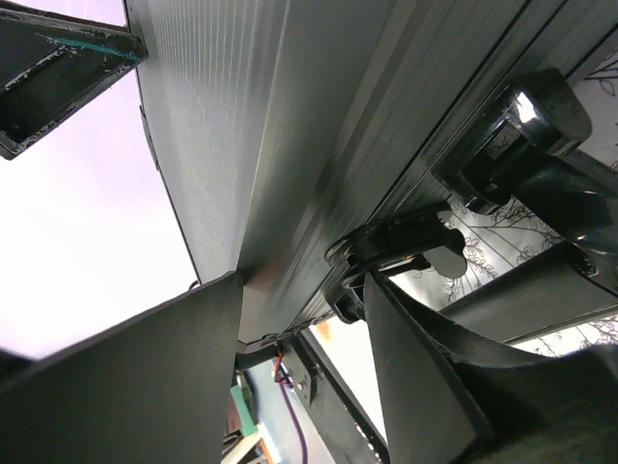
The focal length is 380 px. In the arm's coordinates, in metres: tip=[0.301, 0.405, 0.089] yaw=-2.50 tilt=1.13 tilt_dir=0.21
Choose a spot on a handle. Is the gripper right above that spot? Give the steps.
Handle: at (526, 135)
Spot straight below the gripper: (303, 277)
Offset right in the picture ≈ 0.057 m
Offset up in the picture ≈ 0.065 m
Picture right, in the arm's axes = (cos(yaw), sin(yaw)) = (cos(-2.50), sin(-2.50)) = (-0.801, -0.598)
Picture up, in the arm's axes = (-sin(yaw), cos(yaw)) = (0.598, -0.801)
Move = offset right * picture right + offset up * picture up = 0.057 * (-0.801, -0.598) + 0.065 * (0.598, -0.801) = (-0.007, -0.086) m
Goal = tip + move = (0.301, 0.405) + (-0.007, -0.086) = (0.294, 0.319) m
Distance to move = sqrt((-0.007)^2 + (-0.086)^2) = 0.086 m
Lined up (within 0.02 m)? 0.086 >= 0.02, so no
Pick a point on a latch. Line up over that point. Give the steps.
Latch: at (406, 241)
Spot straight below the gripper: (303, 277)
Offset right in the picture ≈ 0.022 m
Offset up in the picture ≈ 0.019 m
Picture right, in the arm's axes = (cos(yaw), sin(yaw)) = (cos(-2.50), sin(-2.50)) = (-0.801, -0.598)
Picture up, in the arm's axes = (-sin(yaw), cos(yaw)) = (0.598, -0.801)
Move = offset right * picture right + offset up * picture up = 0.022 * (-0.801, -0.598) + 0.019 * (0.598, -0.801) = (-0.006, -0.028) m
Goal = tip + move = (0.301, 0.405) + (-0.006, -0.028) = (0.295, 0.377) m
Distance to move = sqrt((-0.006)^2 + (-0.028)^2) = 0.029 m
Lined up before moving (within 0.02 m)? 0.029 >= 0.02, so no
